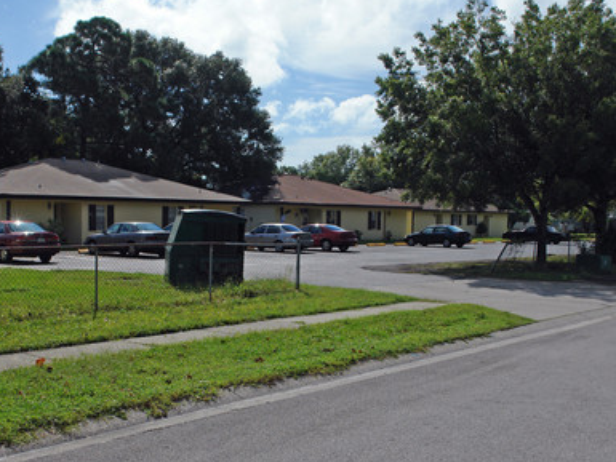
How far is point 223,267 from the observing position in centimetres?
1577

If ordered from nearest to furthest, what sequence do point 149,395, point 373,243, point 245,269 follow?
point 149,395, point 245,269, point 373,243

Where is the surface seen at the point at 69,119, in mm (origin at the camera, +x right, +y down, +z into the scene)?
(-19228, -9043, 54913)

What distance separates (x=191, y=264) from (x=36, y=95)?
44831 mm

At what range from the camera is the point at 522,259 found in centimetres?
3205

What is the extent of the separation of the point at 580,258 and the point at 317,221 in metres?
25.1

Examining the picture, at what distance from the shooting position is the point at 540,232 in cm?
2796

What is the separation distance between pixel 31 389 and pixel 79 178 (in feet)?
110

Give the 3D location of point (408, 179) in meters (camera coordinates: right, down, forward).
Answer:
(3.91, -1.99, 27.62)

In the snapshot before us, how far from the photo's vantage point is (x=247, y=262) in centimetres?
2117

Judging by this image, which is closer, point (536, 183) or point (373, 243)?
point (536, 183)

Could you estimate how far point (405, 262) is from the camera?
98.3ft

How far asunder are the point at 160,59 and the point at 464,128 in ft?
133

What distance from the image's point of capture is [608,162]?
24834 mm

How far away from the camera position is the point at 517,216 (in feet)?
264

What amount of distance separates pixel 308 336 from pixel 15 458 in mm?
5695

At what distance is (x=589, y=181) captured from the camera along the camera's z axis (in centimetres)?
2639

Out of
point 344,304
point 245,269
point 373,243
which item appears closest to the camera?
point 344,304

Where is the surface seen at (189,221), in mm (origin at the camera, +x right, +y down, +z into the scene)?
(-2720, -220, 15779)

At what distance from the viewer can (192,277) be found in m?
15.3

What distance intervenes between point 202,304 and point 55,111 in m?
46.3

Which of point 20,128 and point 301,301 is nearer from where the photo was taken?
point 301,301

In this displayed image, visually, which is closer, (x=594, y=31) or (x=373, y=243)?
(x=594, y=31)
